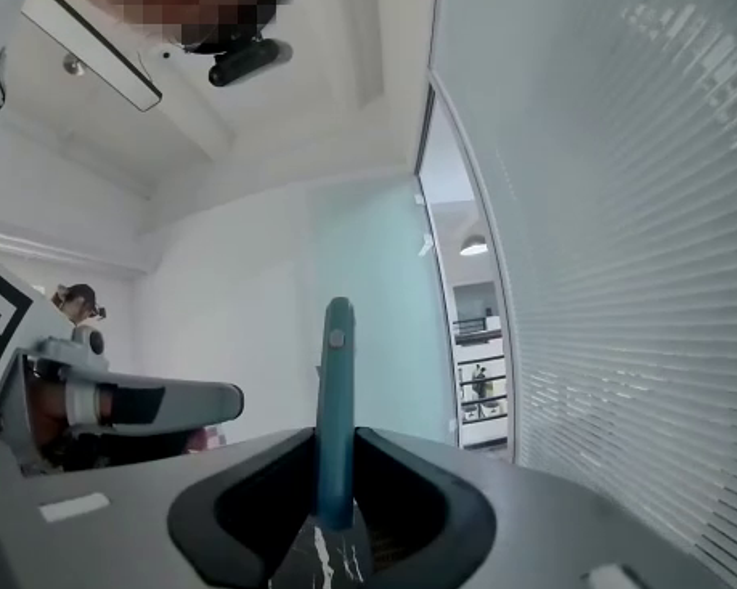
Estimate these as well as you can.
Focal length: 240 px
Q: Please compute the straight-line distance between the spot at pixel (540, 291) and the knife seen at (336, 403). Report lengths in metres.
A: 0.76 metres.
Q: Please compute the straight-line distance between the spot at pixel (354, 243) and the spot at pixel (418, 313). Report lengths in metres.
A: 0.74 metres.
Q: Please compute the straight-line distance between the spot at pixel (159, 235) and the spot at pixel (315, 310). Report lengths in metres.
A: 2.03 metres.
Q: Please compute the straight-line distance between the spot at pixel (215, 215) and the spot at pixel (283, 132). Report lengths in metres.
A: 1.12 metres.
Q: farther from camera: the knife seen at (336, 403) than the spot at pixel (315, 310)?
A: No.
